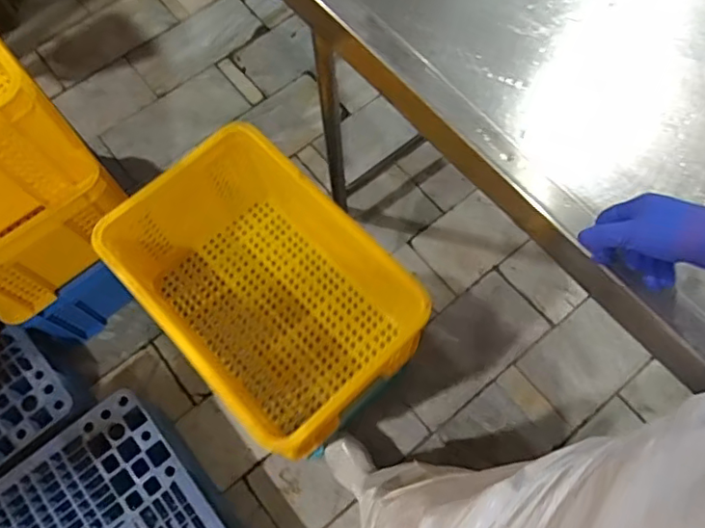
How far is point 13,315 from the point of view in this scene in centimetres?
115.4

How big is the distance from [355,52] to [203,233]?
64.4cm

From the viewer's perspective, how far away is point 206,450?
4.303 feet

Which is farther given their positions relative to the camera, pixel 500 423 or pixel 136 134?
pixel 136 134

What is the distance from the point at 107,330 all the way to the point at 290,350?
0.555 meters

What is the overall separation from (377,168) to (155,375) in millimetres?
767

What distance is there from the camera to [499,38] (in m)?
0.719

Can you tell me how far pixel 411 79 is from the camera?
648mm

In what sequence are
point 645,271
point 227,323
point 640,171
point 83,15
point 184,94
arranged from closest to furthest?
point 645,271, point 640,171, point 227,323, point 184,94, point 83,15

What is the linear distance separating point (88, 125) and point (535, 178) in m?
1.472

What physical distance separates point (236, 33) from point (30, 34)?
2.005 ft

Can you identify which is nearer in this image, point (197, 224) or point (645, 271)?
point (645, 271)

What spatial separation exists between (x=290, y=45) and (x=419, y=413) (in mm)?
1116

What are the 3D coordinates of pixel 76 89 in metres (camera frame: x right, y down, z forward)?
(-0.786, -0.499, 1.646)

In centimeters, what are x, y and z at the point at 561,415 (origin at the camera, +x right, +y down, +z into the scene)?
(48.2, 35.0, 133.1)

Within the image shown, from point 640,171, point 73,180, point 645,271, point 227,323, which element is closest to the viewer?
point 645,271

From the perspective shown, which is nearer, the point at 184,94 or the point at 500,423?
the point at 500,423

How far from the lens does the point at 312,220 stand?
1.086 meters

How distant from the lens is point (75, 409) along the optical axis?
48.37 inches

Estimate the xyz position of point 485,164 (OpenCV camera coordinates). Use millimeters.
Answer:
(145, -108, 628)

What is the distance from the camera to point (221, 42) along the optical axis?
70.58 inches

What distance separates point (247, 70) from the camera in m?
1.701

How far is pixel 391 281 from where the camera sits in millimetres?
994
